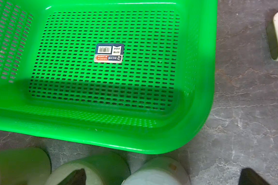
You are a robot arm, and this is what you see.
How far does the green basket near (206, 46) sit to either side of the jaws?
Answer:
Probably 4.9 cm to the right.
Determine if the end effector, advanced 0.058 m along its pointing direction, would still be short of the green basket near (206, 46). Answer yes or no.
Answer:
yes
